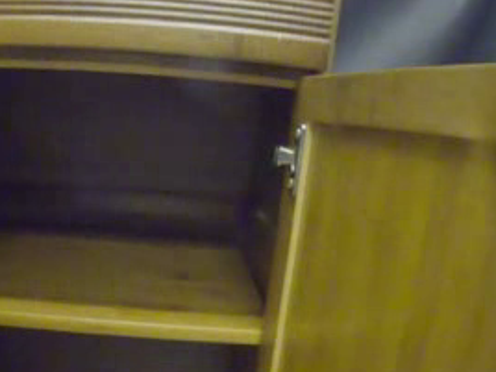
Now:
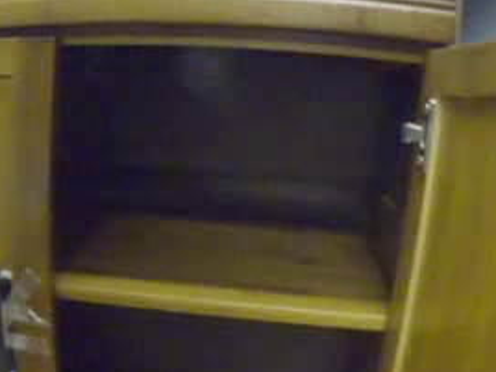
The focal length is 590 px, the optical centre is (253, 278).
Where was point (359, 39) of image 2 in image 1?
[236, 65]
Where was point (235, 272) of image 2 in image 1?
[113, 290]
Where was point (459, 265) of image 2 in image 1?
[327, 284]
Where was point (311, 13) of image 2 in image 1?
[190, 40]
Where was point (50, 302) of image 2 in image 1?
out of view
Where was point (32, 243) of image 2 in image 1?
out of view
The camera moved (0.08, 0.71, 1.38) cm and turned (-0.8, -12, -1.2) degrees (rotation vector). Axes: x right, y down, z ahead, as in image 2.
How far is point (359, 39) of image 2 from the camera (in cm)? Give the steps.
In image 1: (236, 65)
Lens distortion: too large to triangulate
Estimated depth ≈ 30.1 cm
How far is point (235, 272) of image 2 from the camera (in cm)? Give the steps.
In image 1: (113, 290)
Lens distortion: small
Without the rotation = (113, 290) rotated by (0.8, 12, 1.2) degrees = (239, 280)
Shift in y = 280 - 272 = 8 px, too small to triangulate
Estimated depth ≈ 42.8 cm
